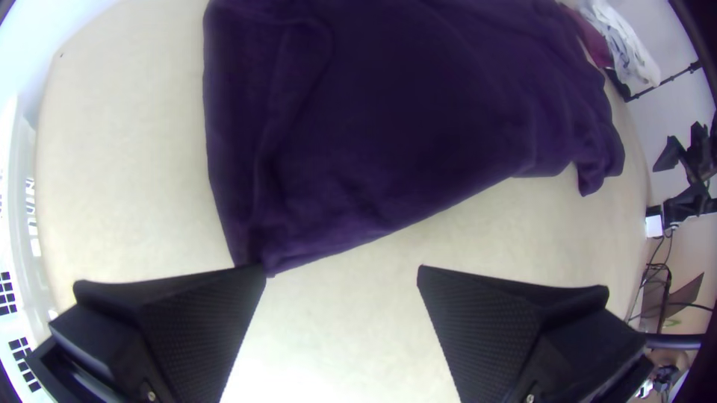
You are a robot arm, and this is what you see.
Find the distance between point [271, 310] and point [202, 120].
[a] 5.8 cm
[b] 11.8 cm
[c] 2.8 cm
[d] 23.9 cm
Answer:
[b]
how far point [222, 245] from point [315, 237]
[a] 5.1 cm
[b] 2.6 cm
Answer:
[a]
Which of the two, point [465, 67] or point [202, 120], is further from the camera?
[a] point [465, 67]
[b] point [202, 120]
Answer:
[a]
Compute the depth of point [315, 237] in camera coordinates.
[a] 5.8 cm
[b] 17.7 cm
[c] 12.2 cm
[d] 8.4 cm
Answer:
[c]
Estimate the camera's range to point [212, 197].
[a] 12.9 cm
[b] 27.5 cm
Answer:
[a]
